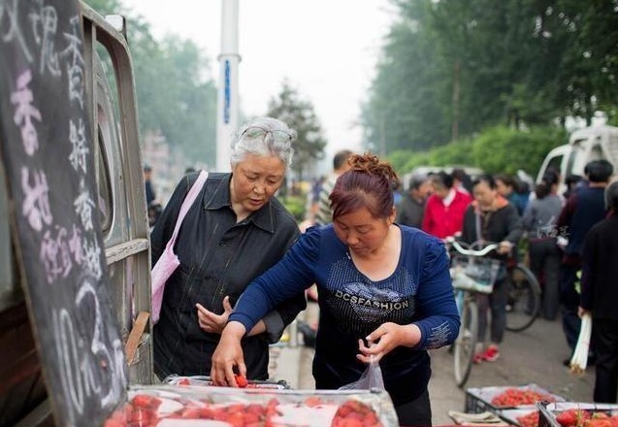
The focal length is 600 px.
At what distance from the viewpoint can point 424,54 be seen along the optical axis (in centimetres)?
4462

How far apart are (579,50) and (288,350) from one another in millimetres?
13799

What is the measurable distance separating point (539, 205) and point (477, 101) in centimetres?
2093

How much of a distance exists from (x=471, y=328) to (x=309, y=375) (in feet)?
5.22

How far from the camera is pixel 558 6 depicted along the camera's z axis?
19.0m

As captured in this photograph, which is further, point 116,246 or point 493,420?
point 493,420

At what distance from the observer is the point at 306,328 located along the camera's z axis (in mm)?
6395

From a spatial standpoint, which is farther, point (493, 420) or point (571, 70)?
point (571, 70)

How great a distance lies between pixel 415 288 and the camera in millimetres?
2238

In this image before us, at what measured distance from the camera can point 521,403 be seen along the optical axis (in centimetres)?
405

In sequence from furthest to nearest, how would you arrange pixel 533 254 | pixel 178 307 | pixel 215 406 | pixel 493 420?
pixel 533 254, pixel 493 420, pixel 178 307, pixel 215 406

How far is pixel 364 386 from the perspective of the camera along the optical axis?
6.77 feet

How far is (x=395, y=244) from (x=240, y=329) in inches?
26.2

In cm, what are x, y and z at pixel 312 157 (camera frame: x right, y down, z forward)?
(19, -274, 2958)

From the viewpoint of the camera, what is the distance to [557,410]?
245cm

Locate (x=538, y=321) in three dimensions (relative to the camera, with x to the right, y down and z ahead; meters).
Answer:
(3.11, 1.46, 8.13)

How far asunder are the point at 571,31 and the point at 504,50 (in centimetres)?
407

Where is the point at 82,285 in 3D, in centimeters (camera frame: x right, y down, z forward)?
(-52, 16, 137)

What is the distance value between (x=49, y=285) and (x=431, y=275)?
4.74 feet

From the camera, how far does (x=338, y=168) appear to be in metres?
6.16

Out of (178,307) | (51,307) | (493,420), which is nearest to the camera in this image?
(51,307)

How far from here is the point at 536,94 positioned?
2266 cm

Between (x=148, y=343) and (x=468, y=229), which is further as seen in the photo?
(x=468, y=229)
